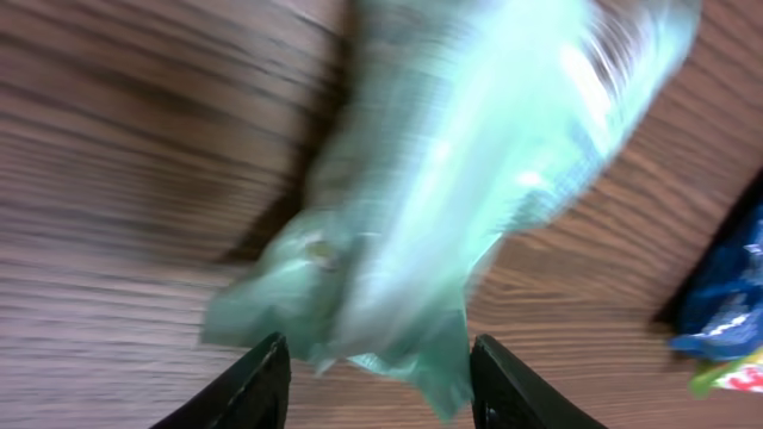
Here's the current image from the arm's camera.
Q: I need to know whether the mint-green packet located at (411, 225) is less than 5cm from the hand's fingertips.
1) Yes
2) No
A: 1
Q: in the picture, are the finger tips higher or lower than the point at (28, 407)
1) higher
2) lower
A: 1
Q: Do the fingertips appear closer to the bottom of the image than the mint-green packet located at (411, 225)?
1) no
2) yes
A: 2
